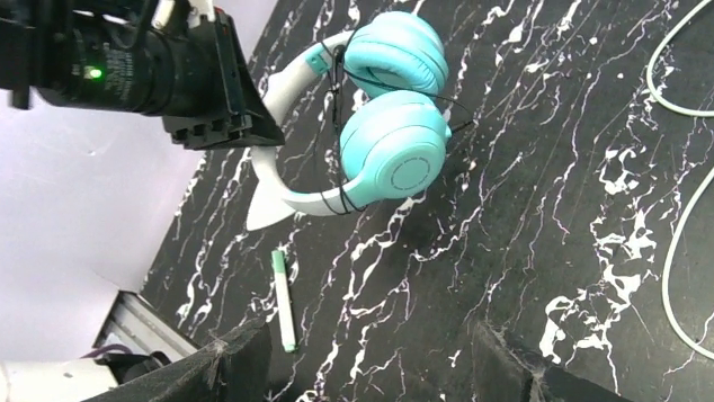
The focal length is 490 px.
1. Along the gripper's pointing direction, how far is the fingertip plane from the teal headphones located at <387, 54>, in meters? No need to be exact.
Something like 0.30 m.
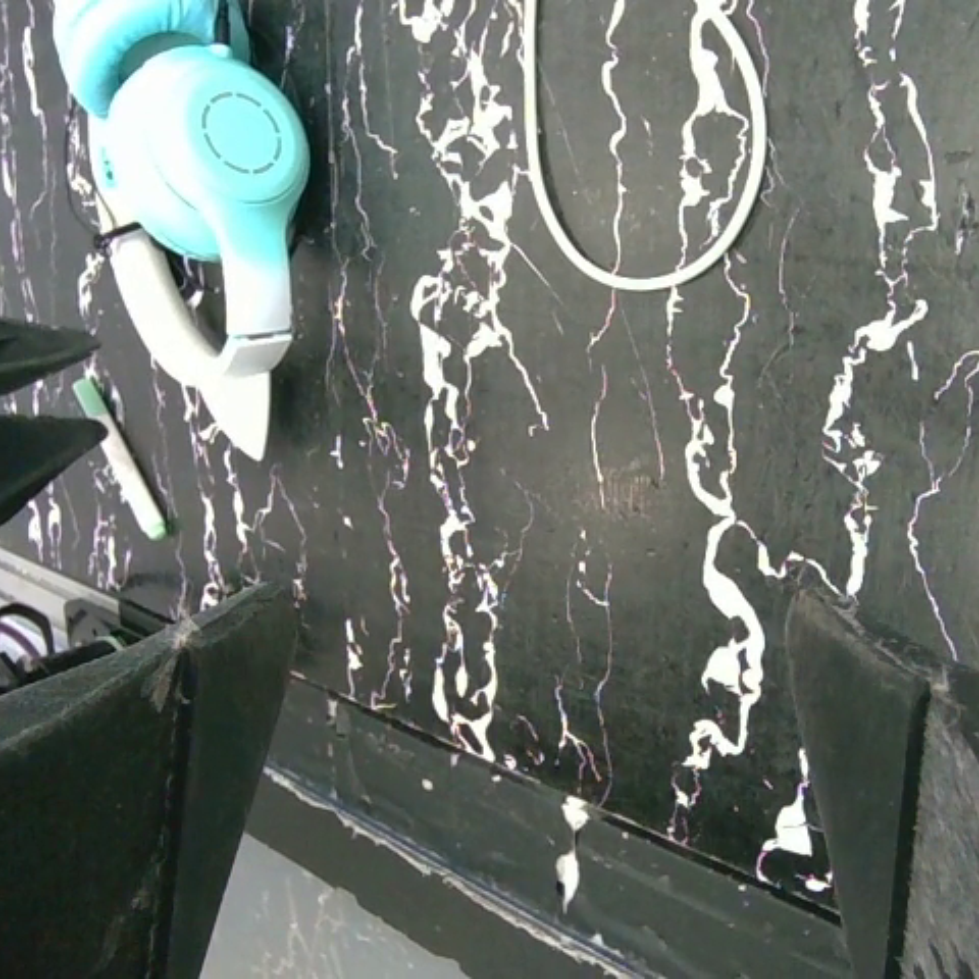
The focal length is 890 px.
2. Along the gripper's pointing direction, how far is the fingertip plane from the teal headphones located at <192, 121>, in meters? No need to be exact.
Something like 0.27 m.
